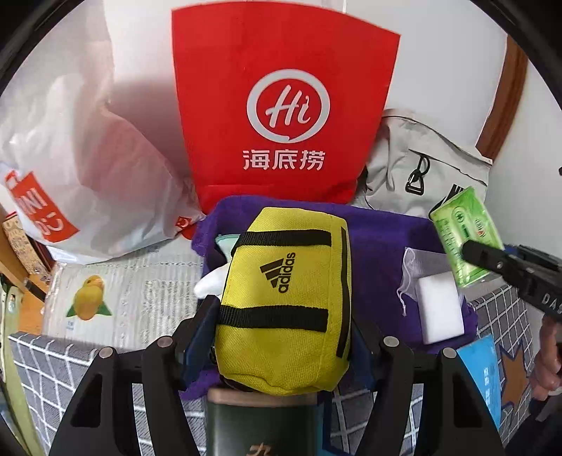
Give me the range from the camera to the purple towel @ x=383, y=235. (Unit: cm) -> 29.2 centimetres
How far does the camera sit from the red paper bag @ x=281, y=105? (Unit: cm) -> 18.4 centimetres
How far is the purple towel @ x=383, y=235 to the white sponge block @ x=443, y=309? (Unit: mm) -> 141 millimetres
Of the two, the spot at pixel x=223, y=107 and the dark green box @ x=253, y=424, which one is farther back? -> the spot at pixel x=223, y=107
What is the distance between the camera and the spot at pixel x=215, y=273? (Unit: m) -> 0.182 metres
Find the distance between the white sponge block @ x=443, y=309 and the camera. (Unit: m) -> 0.186 metres
